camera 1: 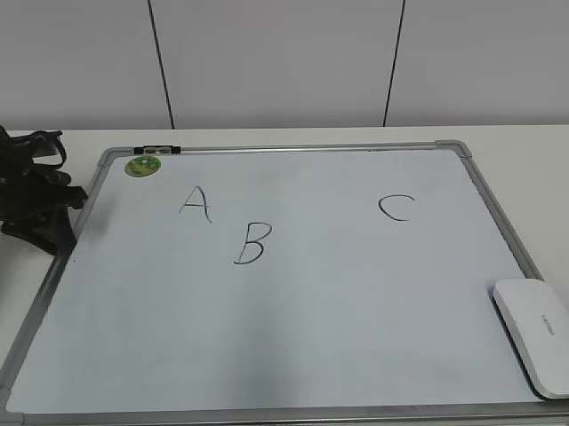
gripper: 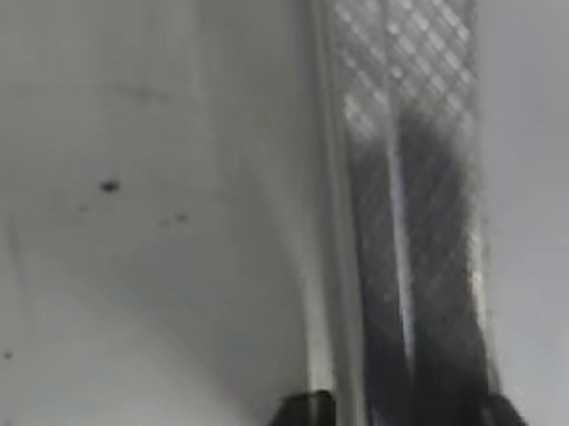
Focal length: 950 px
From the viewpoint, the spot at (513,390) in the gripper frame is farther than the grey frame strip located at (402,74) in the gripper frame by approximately 2 centimeters.
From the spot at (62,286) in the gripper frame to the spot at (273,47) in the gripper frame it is 4 centimeters.
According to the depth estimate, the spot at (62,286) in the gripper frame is 11 centimeters from the camera.
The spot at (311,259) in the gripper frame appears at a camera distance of 11 centimeters.
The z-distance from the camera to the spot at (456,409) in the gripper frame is 11 centimeters.
